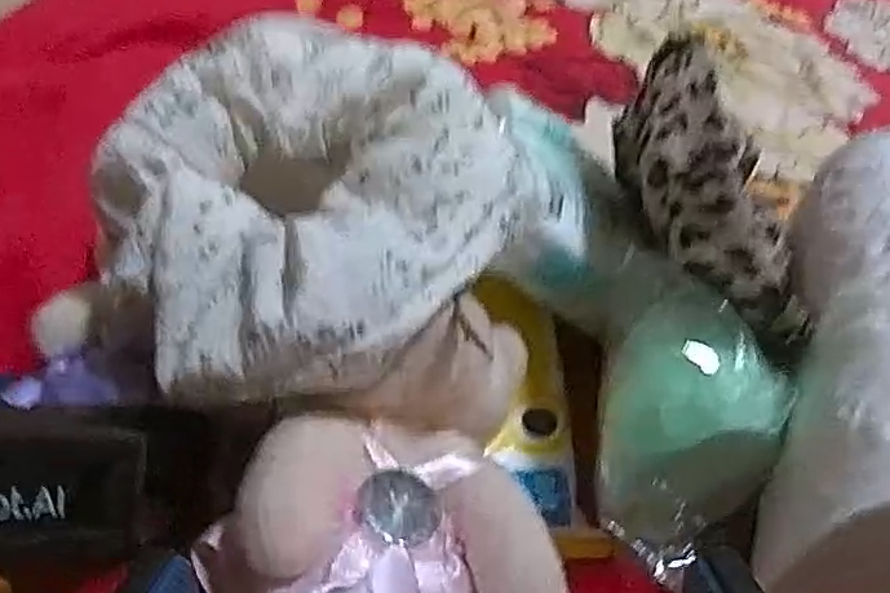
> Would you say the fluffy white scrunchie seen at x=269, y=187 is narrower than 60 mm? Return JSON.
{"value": false}
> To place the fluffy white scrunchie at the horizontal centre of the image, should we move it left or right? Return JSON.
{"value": "right"}
